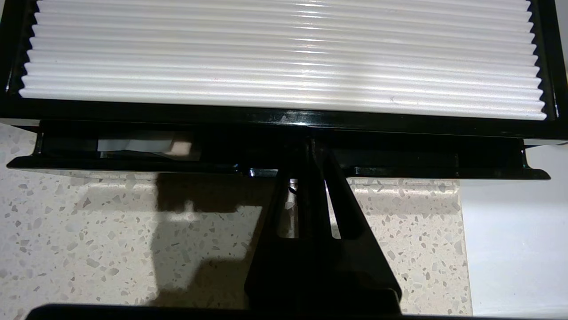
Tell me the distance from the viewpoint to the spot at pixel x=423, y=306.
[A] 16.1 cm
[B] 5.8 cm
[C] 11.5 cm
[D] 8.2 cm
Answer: A
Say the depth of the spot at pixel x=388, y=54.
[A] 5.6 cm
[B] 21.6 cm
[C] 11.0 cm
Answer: C
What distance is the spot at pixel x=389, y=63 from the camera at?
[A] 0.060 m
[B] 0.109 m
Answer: B
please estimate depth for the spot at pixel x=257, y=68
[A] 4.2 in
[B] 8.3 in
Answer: A
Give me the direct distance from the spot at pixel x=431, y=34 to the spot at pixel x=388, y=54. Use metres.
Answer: 0.020 m
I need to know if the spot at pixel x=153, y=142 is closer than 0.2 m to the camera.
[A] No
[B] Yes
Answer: B
